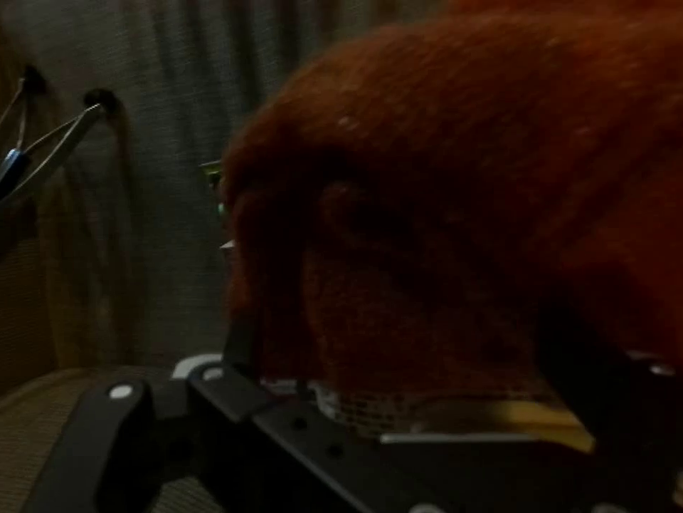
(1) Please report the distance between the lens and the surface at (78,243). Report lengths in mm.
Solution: Roughly 655 mm from the viewpoint.
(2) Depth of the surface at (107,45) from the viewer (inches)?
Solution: Close to 23 in.
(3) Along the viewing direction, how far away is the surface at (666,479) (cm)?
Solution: The depth is 8 cm.
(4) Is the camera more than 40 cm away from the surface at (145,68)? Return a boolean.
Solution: true
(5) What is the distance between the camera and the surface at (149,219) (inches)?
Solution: It's 24 in away.
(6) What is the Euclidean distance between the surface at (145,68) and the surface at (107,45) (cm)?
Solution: Estimated: 6 cm.
